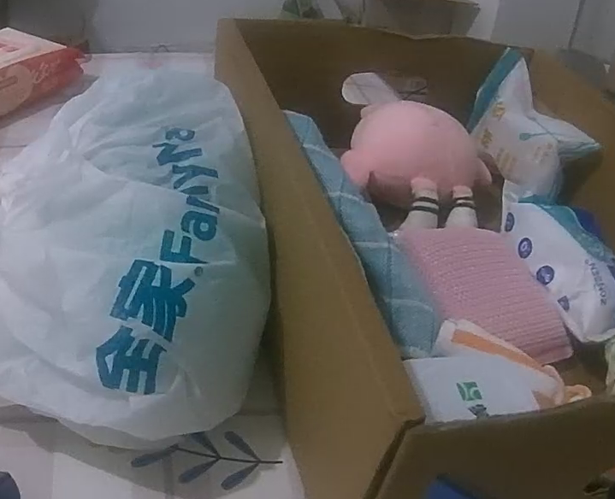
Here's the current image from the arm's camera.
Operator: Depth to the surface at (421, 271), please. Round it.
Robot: ~0.38 metres
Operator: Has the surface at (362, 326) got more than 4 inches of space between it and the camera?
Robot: Yep
